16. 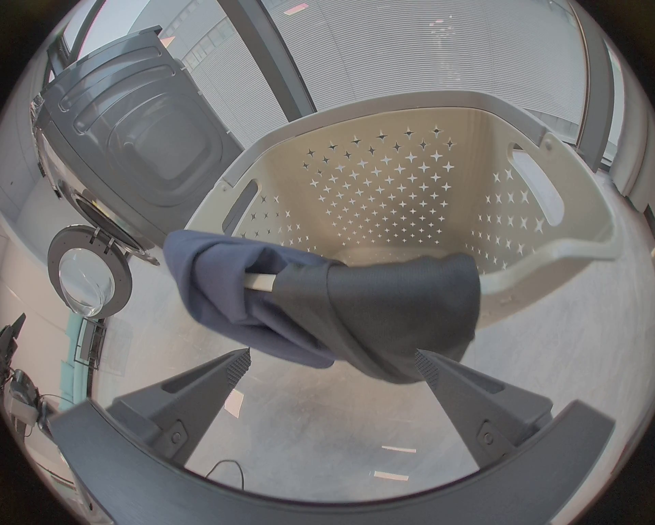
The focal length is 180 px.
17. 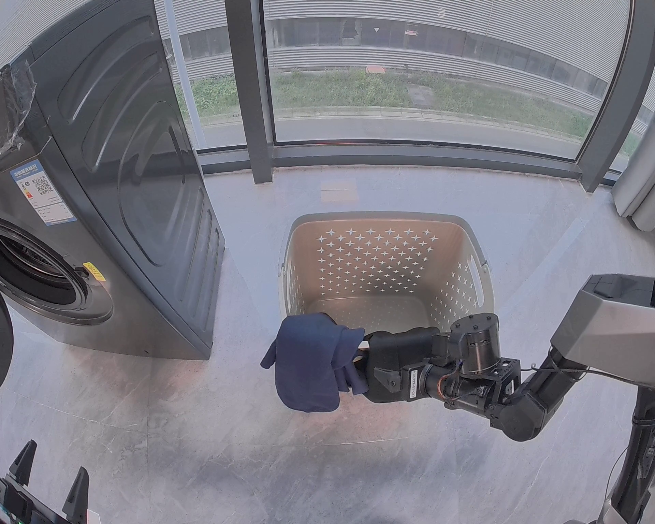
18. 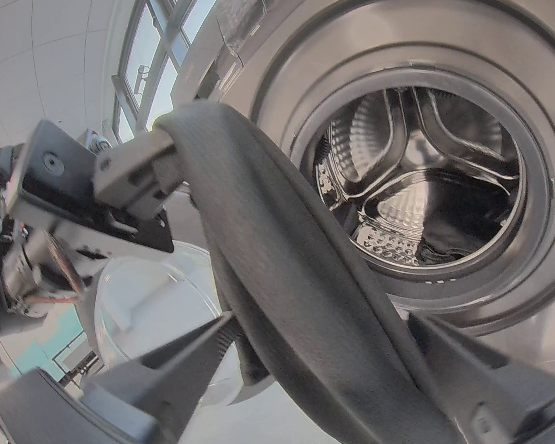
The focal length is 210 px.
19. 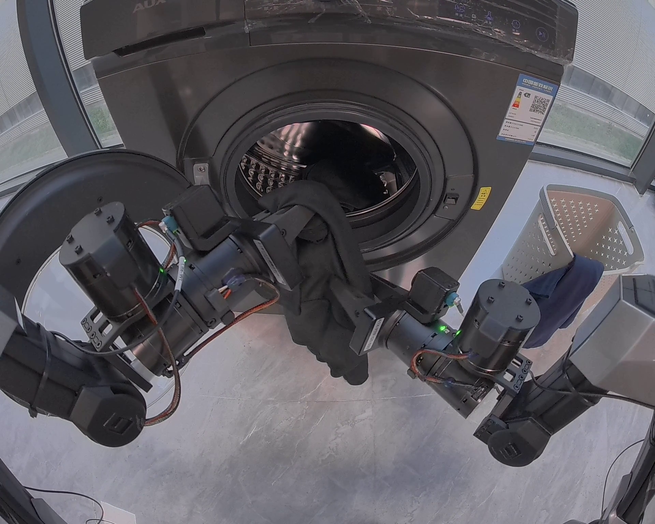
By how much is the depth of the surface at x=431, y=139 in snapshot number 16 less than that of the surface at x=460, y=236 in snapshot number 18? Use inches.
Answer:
2.8 in
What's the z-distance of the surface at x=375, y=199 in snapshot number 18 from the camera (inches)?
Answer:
21.0 in
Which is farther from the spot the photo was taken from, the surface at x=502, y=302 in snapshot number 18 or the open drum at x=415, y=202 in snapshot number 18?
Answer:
the open drum at x=415, y=202 in snapshot number 18
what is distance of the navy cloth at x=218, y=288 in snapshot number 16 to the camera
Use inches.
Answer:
4.5 in
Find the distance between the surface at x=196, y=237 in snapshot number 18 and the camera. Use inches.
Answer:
12.5 in
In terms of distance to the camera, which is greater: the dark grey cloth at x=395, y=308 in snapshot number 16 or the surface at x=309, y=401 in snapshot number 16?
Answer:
the surface at x=309, y=401 in snapshot number 16
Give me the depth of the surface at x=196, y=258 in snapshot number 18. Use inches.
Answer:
12.3 in
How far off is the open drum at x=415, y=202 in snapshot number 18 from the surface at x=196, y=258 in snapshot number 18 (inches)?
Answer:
19.7 in
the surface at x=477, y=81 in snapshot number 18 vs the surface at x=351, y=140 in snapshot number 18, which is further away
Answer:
the surface at x=351, y=140 in snapshot number 18
